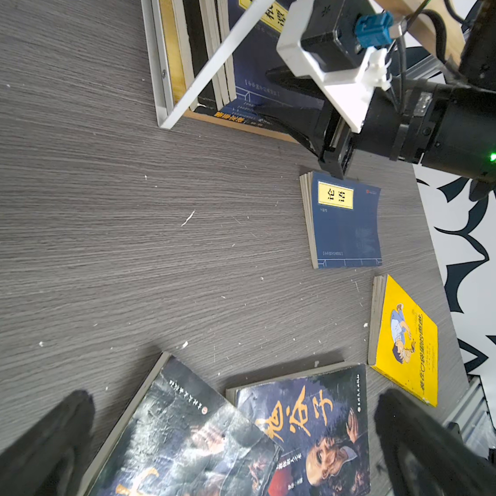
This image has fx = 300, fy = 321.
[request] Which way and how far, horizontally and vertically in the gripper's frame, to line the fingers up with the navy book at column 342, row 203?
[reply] right 7.0 in and down 3.0 in
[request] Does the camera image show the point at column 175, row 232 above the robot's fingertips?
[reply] yes
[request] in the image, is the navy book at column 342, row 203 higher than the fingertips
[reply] yes
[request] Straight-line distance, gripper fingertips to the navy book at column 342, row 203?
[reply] roughly 16.8 in
